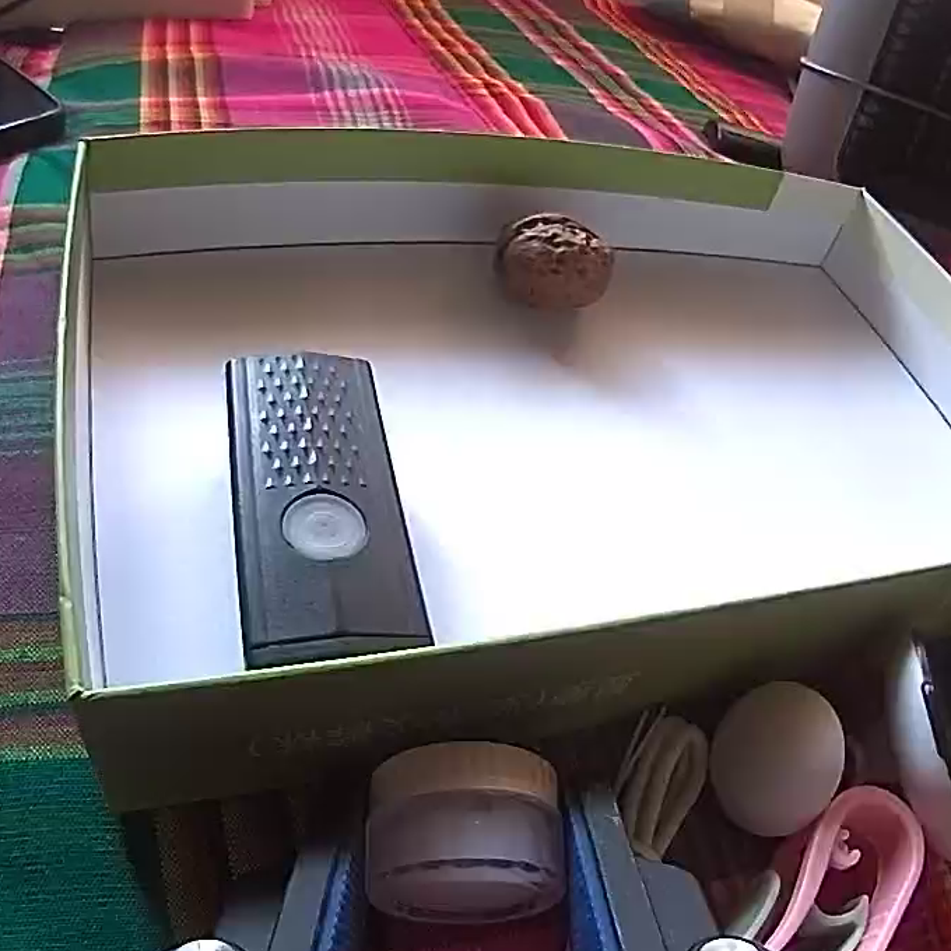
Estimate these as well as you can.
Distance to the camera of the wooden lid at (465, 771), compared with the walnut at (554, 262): closer.
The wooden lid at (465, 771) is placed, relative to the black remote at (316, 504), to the right in this shot.
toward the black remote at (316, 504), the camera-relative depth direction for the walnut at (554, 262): closer
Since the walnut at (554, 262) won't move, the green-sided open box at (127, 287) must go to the right in the image to meet it.
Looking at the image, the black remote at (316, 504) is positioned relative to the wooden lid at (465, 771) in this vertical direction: up.
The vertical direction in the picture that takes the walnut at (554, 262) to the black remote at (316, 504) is down.
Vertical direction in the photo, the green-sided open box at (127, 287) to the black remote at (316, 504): down.
